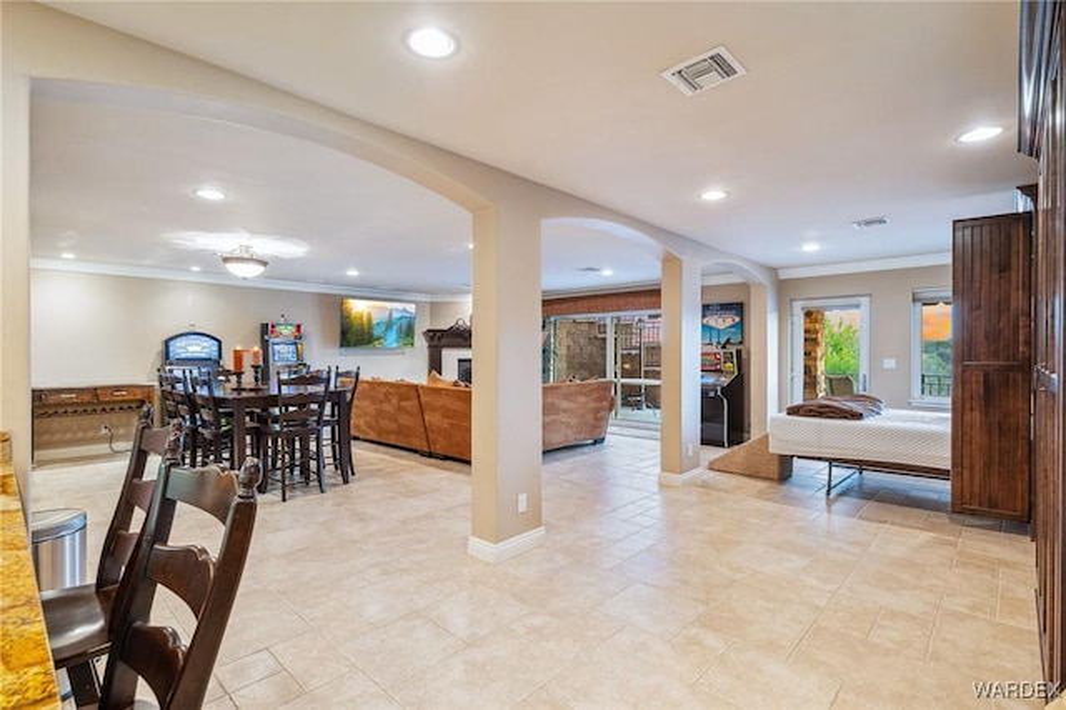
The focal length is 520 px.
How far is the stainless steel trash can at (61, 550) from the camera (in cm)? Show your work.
Edge pixels: (58, 508), (58, 589)
True span ≈ 30.8 cm
Apparent span = 589 - 508 = 81 px
Distance = focal length * true span / apparent span = 520 * 30.8 / 81 = 197.7 cm
